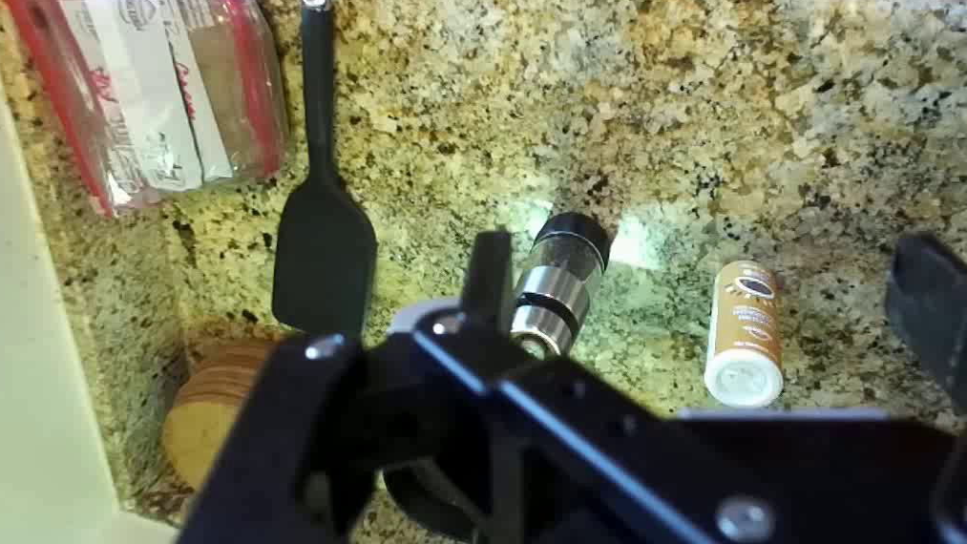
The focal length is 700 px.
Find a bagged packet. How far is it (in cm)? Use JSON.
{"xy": [150, 82], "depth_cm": 49.9}
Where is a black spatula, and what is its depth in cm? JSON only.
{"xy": [321, 239], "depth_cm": 62.4}
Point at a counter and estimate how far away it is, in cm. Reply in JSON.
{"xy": [832, 162], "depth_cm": 49.6}
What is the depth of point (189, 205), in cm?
64.9
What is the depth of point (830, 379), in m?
0.586
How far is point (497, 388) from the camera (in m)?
0.093
